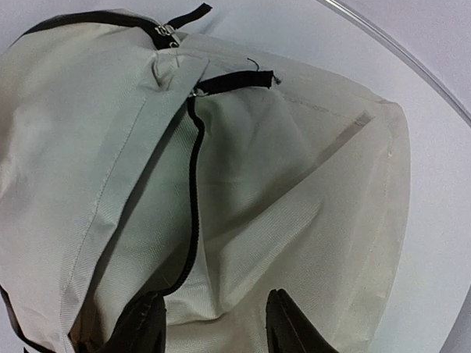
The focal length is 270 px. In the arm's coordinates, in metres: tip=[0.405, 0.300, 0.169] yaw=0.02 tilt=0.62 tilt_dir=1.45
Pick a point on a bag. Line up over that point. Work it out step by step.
Bag: pixel (190, 175)
Spot straight below the gripper: (215, 276)
Offset right in the image ~ -0.013 m
Offset up in the image ~ 0.053 m
Image right, in the arm's axes = (cos(yaw), sin(yaw)) = (cos(0.02), sin(0.02)) = (1.000, 0.020)
Image up, in the arm's axes = (-sin(yaw), cos(yaw)) = (-0.020, 1.000)
Move = offset right * image right + offset up * image up = -0.013 * (1.000, 0.020) + 0.053 * (-0.020, 1.000) = (-0.014, 0.053) m
Target = tip + move = (0.405, 0.300) + (-0.014, 0.053) = (0.391, 0.353) m
Length of the move = sqrt((-0.014)**2 + 0.053**2) = 0.055 m
Lined up before moving (within 0.02 m)? 0.055 >= 0.02, so no
